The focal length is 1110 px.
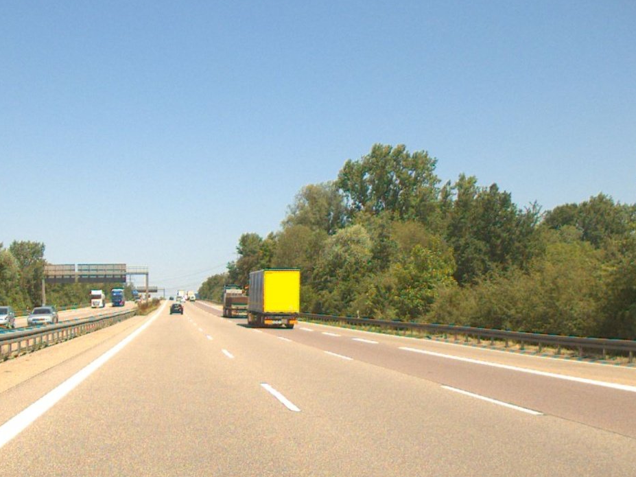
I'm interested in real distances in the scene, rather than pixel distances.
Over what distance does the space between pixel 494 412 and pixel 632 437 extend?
340 cm

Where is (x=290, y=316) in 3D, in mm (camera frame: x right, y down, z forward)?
(-1945, 5250, 78151)

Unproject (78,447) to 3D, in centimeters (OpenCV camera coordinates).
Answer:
(-260, 216, 1178)

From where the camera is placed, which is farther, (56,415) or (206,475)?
(56,415)

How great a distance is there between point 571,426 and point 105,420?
20.7 feet

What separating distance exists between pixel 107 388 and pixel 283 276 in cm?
5820

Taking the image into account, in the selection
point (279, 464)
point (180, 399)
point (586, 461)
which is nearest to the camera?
point (279, 464)

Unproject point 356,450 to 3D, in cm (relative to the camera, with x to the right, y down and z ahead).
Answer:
(42, 222, 1219)

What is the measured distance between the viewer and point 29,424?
13.9 meters

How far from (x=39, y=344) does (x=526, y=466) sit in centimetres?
2978

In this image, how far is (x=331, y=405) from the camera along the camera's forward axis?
1766 centimetres

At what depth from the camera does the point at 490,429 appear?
14799mm

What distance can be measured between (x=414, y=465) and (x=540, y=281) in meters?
41.9

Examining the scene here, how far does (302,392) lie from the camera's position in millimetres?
20135

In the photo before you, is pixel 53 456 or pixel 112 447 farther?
pixel 112 447

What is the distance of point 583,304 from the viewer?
4595 cm

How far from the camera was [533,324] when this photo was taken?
51.8 metres

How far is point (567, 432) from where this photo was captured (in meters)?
14.5

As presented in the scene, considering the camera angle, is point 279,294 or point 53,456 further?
point 279,294

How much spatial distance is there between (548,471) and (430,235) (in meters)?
67.5

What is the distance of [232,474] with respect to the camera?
33.1 feet

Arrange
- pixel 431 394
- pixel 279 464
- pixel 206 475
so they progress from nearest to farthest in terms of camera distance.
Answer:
pixel 206 475, pixel 279 464, pixel 431 394

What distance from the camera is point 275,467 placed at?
10682 millimetres
